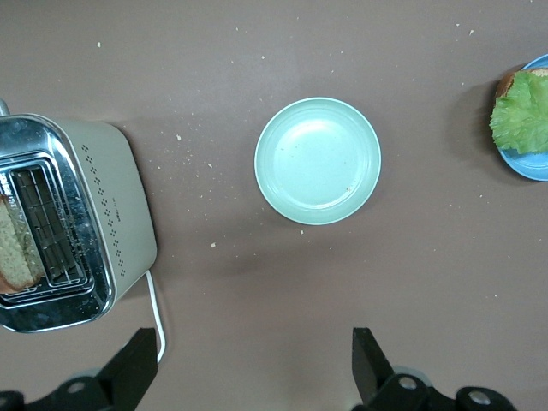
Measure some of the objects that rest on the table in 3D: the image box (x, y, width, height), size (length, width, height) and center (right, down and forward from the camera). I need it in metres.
blue plate: [254, 98, 127, 127], [0.195, 0.194, 0.018], [0.070, -0.068, 0.534] m

